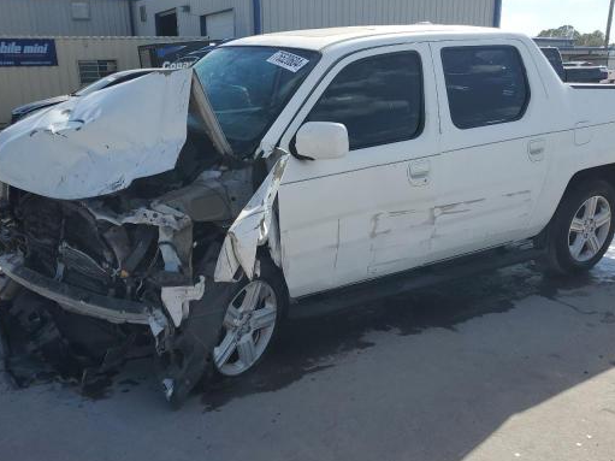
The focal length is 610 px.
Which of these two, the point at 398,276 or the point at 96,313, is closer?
the point at 96,313

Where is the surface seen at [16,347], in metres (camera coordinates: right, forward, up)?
(-1.92, 3.98, -0.77)

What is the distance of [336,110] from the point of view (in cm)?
382

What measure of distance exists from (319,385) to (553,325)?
6.49 ft

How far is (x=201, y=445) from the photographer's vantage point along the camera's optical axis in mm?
3125

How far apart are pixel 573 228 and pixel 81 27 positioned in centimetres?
2828

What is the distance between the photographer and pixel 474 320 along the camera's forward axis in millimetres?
4669

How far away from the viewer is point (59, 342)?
378cm

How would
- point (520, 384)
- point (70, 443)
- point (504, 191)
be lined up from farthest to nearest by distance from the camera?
point (504, 191) > point (520, 384) > point (70, 443)

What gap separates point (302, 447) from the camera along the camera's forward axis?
10.2 feet

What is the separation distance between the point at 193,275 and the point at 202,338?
0.36 metres

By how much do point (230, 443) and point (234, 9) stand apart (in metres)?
20.2

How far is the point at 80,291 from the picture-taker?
11.3 feet

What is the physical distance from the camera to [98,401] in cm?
352

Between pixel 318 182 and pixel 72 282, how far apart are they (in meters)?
1.56

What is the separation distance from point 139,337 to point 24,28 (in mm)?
27956

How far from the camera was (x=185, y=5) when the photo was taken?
24.2 m

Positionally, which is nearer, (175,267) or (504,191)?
(175,267)

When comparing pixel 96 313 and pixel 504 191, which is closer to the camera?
pixel 96 313

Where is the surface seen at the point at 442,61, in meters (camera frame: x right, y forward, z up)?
(0.93, 4.24, 1.17)

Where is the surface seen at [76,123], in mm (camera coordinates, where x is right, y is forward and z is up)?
(-1317, 3452, 610)

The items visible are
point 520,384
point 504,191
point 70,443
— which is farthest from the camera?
point 504,191

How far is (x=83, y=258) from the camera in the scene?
3.45 m
